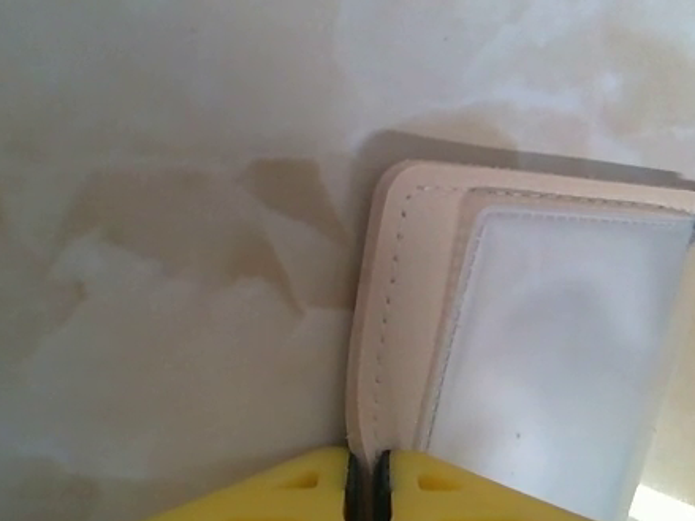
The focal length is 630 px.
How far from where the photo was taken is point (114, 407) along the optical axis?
7.8cm

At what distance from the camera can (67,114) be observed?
6.7cm

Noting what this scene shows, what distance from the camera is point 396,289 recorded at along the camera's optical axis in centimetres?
8.6

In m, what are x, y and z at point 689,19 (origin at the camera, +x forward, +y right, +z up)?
(0.095, 0.054, 0.038)

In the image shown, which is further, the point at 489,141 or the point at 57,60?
the point at 489,141

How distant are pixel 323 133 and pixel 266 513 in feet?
0.15

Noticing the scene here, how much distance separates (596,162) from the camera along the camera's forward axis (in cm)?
9.6

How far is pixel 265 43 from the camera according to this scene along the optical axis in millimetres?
72

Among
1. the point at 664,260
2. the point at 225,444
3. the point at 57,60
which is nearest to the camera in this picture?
the point at 57,60

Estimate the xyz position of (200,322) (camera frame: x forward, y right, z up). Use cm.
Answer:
(7.9, -1.8, -0.8)

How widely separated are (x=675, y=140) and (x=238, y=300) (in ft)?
0.25

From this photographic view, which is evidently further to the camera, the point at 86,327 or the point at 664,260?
the point at 664,260

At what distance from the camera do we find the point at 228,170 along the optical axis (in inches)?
2.95

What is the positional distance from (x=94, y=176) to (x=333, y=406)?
0.04 meters

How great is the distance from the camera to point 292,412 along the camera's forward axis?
3.46 inches

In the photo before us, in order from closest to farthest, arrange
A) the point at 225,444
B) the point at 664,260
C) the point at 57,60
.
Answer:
1. the point at 57,60
2. the point at 225,444
3. the point at 664,260

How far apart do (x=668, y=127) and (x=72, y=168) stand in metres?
0.09

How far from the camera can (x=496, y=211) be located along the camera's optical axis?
0.293 feet

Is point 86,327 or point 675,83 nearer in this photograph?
point 86,327

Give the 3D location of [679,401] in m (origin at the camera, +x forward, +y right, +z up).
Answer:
(0.113, 0.061, -0.026)

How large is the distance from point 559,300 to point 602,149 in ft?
0.08

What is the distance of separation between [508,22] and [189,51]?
4.3cm

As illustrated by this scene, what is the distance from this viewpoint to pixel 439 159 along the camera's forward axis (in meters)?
0.09
